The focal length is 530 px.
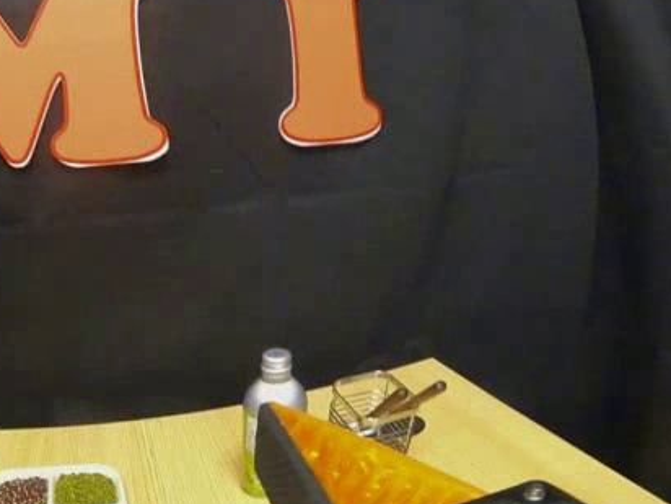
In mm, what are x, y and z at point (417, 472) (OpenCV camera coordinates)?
(24, 57, 115)

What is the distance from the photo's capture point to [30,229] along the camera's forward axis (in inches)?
23.52

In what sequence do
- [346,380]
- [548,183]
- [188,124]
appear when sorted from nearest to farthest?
[188,124] → [346,380] → [548,183]

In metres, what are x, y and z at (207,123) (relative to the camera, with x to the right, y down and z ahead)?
(-0.156, -0.186, 0.643)

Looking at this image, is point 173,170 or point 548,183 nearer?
point 173,170

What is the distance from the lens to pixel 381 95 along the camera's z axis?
0.722m

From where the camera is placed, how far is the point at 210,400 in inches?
29.97

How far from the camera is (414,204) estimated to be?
78.8 cm

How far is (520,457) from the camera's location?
0.549 metres

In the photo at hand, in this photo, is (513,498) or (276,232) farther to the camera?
(276,232)

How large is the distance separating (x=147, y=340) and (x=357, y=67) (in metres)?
0.516

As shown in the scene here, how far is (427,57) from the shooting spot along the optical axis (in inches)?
28.85

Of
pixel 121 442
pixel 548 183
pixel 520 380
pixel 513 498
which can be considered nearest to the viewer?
pixel 513 498

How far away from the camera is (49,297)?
2.075ft

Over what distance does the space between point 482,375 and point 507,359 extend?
57 mm

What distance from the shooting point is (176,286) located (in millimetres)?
691

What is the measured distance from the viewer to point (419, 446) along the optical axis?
58.9cm

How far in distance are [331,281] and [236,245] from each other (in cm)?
15.5

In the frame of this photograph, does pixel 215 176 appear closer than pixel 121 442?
No

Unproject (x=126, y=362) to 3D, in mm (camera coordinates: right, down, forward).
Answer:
(-282, 185, 696)

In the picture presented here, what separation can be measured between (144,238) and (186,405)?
30.1cm

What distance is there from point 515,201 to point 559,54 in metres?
0.290

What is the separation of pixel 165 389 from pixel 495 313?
1.836 feet
